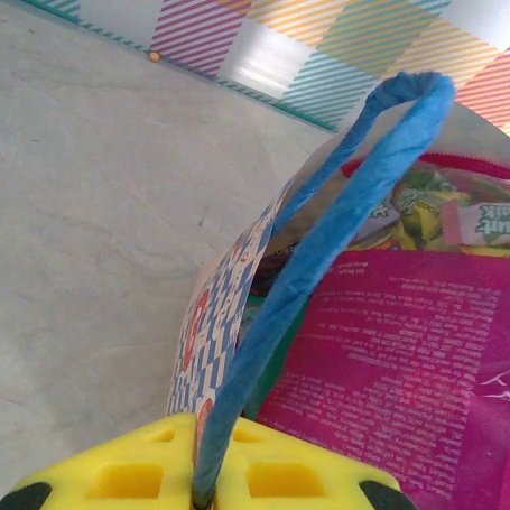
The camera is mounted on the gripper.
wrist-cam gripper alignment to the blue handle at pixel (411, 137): right 2.2 cm, up 6.5 cm
